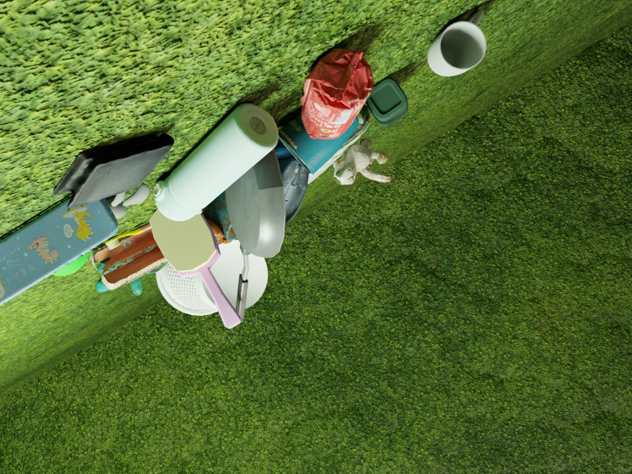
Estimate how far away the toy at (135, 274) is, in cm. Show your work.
Edges: (97, 291), (158, 248)
Actual size across the view ≈ 13.7 cm
Size in the image = √((158 - 97)² + (291 - 248)²) = 75 px
Focal length ≈ 610 px
Distance from the camera = focal length × actual size / size in the image = 610 × 13.7 / 75 = 111.4 cm
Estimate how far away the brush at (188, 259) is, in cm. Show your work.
Edges: (159, 211), (231, 328)
Actual size across the view ≈ 22.2 cm
Size in the image = √((231 - 159)² + (328 - 211)²) = 137 px
Distance from the camera = focal length × actual size / size in the image = 610 × 22.2 / 137 = 98.8 cm
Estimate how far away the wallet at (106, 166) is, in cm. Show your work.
Edges: (56, 186), (168, 152)
Actual size across the view ≈ 12.4 cm
Size in the image = √((168 - 56)² + (186 - 152)²) = 117 px
Distance from the camera = focal length × actual size / size in the image = 610 × 12.4 / 117 = 64.6 cm
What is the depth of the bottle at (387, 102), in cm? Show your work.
Edges: (376, 84), (399, 119)
Actual size across the view ≈ 7.5 cm
Size in the image = √((399 - 376)² + (119 - 84)²) = 42 px
Distance from the camera = focal length × actual size / size in the image = 610 × 7.5 / 42 = 108.9 cm
